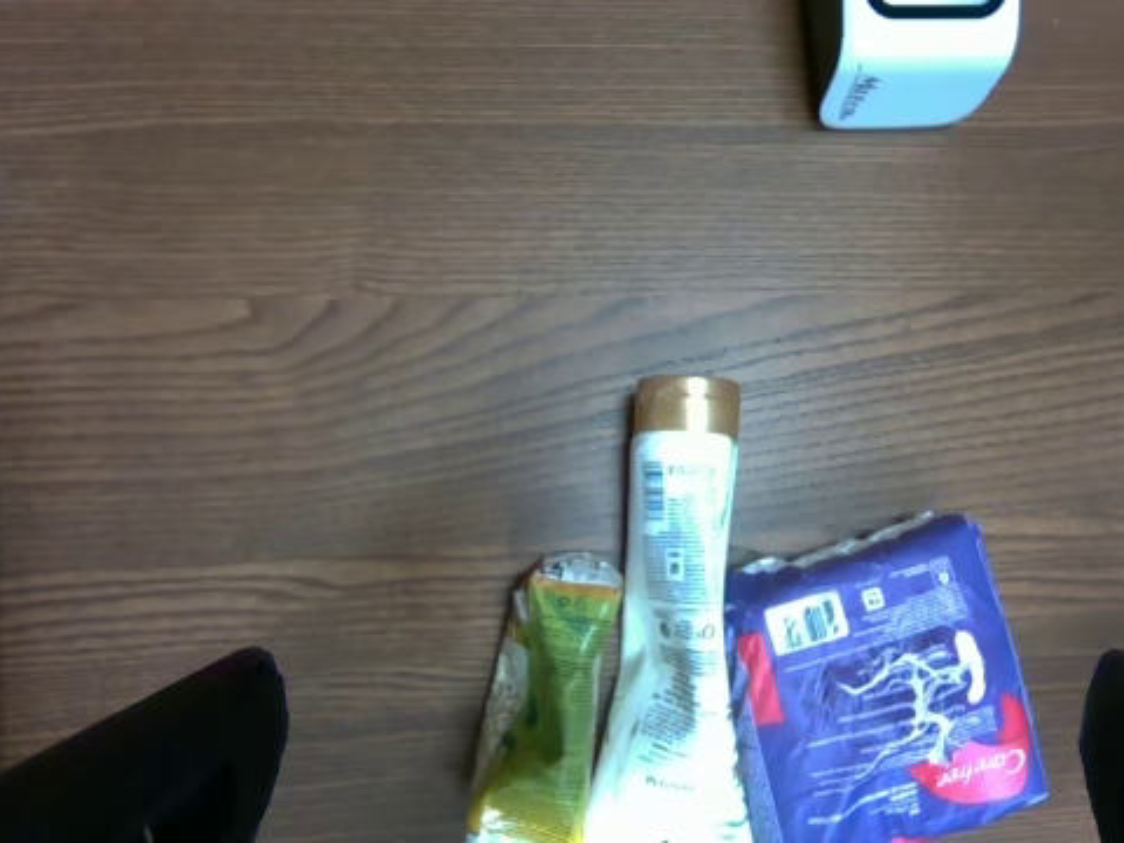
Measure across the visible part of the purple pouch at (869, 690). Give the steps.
Actual size ≈ 12.1 cm
Edges: (736, 721), (1014, 658)
Apparent size = √((1014 - 736)² + (721 - 658)²) = 285 px
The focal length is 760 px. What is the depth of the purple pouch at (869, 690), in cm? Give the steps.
Depth = focal length × actual size / apparent size = 760 × 12.1 / 285 = 32.3 cm
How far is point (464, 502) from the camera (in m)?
0.359
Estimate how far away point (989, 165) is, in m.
0.420
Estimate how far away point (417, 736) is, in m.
0.343
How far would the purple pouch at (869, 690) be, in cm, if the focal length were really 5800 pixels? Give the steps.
Depth = focal length × actual size / apparent size = 5800 × 12.1 / 285 = 246.2 cm
